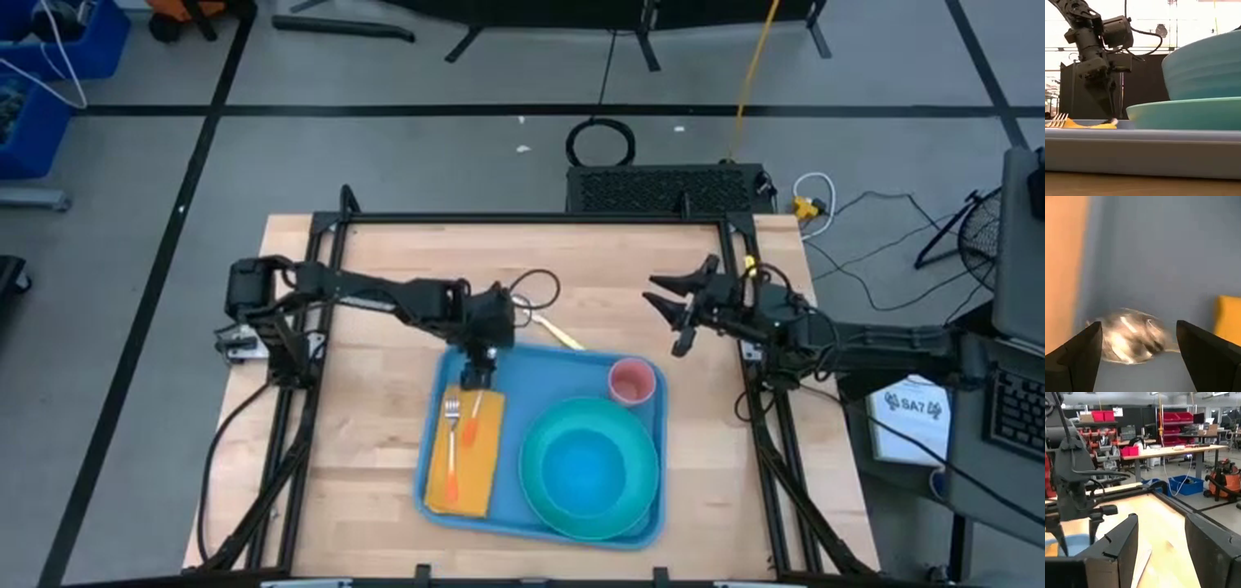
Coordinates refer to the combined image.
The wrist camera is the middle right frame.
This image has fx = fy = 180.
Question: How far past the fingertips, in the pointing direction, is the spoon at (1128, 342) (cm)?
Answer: 1.2 cm

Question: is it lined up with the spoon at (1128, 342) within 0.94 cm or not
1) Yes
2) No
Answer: 2

